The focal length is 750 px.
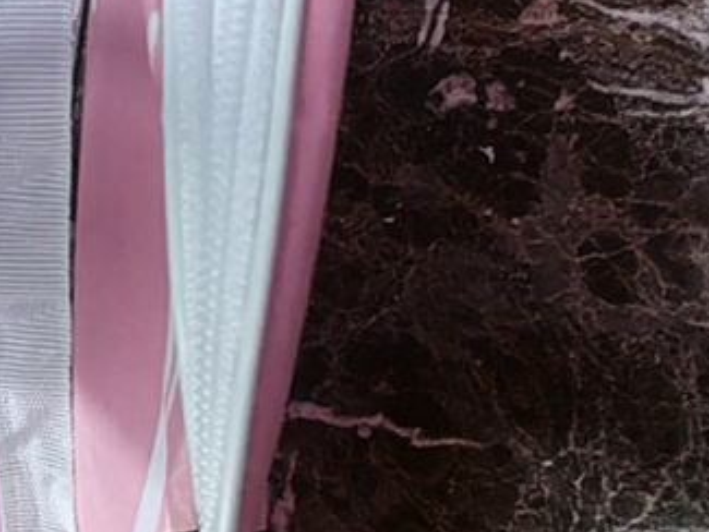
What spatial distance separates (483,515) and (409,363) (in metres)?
0.05

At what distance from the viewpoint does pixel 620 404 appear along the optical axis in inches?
6.79

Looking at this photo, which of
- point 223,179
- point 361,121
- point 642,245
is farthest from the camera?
point 361,121

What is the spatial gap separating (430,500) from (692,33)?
0.14m

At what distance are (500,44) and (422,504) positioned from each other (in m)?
0.13

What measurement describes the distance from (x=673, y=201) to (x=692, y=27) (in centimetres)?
4.5

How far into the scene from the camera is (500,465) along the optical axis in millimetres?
187

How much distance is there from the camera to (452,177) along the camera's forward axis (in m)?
0.21

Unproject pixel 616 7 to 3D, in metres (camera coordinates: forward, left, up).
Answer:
(0.186, -0.073, 0.067)

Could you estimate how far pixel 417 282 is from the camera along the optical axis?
210mm

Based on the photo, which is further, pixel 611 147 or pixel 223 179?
pixel 611 147

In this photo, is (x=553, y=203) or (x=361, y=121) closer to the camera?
(x=553, y=203)

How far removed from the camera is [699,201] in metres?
0.17

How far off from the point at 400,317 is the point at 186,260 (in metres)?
0.13

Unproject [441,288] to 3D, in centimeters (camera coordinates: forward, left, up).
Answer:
(20.6, -2.4, -0.6)

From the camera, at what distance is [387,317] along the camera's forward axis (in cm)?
21.4

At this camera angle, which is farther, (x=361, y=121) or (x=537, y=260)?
(x=361, y=121)

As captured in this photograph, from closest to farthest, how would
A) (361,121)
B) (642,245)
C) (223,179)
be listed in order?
(223,179)
(642,245)
(361,121)

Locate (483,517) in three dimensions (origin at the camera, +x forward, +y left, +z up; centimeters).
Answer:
(18.6, -3.5, -6.5)

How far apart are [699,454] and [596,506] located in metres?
0.03

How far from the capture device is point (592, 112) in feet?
0.62

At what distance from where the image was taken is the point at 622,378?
17.3 centimetres

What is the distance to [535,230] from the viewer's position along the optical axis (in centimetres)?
19.2
